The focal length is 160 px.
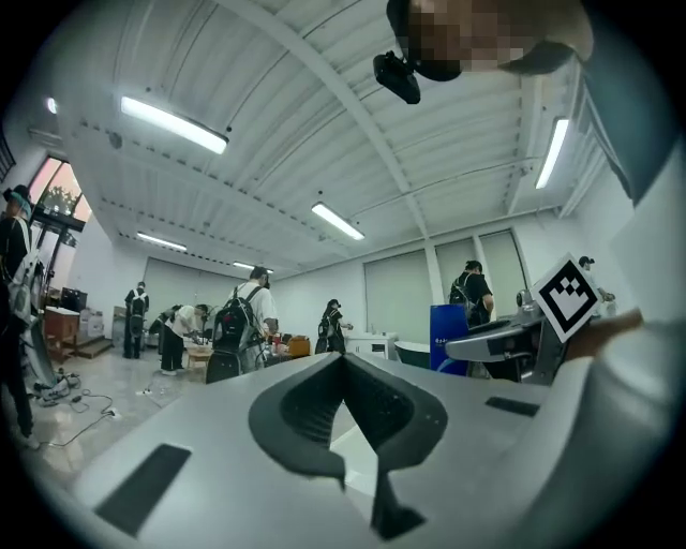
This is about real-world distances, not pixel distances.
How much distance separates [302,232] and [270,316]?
2180 millimetres

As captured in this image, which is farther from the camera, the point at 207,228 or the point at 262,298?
the point at 207,228

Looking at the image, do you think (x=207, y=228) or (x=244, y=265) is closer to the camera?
(x=207, y=228)

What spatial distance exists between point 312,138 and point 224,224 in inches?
102.70

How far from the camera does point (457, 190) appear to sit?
216.6cm

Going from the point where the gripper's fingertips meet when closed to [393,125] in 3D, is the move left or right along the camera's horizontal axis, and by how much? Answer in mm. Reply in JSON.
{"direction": "right", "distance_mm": 532}

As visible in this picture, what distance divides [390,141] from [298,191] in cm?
145.6

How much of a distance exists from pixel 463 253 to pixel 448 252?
13.00 inches

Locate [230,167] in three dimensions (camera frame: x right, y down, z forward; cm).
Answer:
(-147.6, -140.1, 165.4)

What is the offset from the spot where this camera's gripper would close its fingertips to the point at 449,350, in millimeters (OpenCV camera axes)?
(126, 42, 62)

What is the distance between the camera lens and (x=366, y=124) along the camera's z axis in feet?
3.93

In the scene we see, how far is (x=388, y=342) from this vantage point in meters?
3.01

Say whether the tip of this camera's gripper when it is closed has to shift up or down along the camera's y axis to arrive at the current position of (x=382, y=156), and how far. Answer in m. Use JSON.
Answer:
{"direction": "up", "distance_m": 1.341}

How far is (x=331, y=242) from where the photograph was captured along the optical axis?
379.7cm

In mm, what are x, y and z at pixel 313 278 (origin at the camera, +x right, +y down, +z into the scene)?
(-999, 140, 5386)

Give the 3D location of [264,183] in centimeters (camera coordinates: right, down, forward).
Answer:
(-113.7, -130.2, 202.6)

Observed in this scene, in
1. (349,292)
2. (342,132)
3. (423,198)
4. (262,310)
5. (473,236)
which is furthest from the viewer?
(349,292)

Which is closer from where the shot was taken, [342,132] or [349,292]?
[342,132]

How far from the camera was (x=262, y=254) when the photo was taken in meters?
4.38

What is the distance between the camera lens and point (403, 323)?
3498 mm

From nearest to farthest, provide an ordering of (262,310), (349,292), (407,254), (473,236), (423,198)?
(262,310)
(423,198)
(473,236)
(407,254)
(349,292)

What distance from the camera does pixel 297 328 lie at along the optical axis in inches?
210.01

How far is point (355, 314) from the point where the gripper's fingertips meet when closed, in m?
4.21

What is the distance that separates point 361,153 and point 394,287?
2.96 meters

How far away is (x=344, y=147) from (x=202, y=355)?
152.33 inches

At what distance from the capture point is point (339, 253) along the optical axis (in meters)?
4.04

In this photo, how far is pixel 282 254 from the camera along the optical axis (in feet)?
15.03
